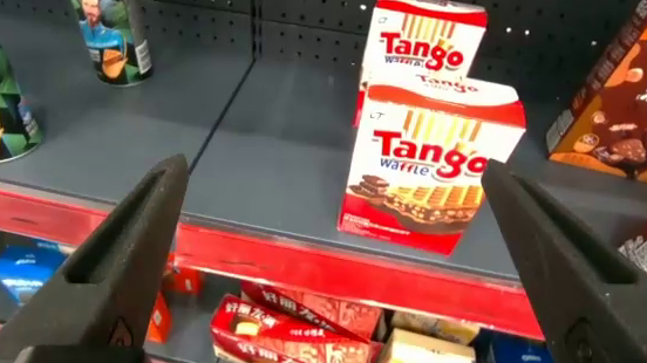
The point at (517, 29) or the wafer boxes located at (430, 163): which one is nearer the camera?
The wafer boxes located at (430, 163).
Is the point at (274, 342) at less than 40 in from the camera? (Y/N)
Y.
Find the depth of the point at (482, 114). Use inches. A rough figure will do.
10 in.
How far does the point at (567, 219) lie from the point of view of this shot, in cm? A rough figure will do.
9 cm.
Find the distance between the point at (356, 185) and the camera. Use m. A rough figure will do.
0.30 m.
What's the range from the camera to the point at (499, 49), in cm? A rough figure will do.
51 cm.
